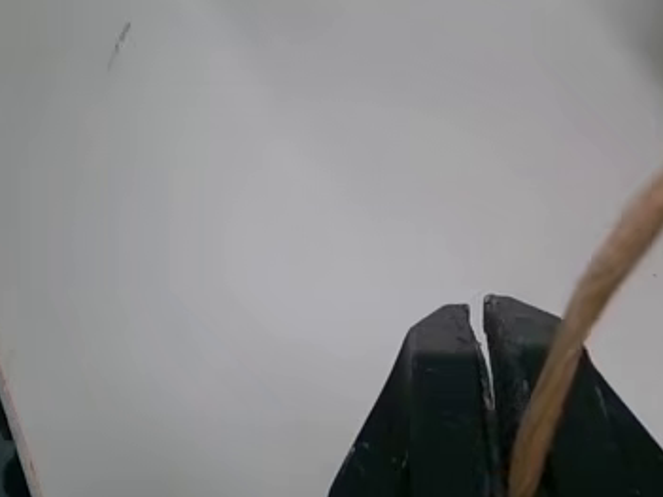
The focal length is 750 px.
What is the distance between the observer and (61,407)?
151mm

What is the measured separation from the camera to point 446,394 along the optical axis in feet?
0.232

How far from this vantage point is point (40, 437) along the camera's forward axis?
14.8cm

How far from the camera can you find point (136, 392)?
0.150 meters

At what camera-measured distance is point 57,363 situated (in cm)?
15.4

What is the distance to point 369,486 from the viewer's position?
65 mm

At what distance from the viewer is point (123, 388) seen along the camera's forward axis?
0.151 metres
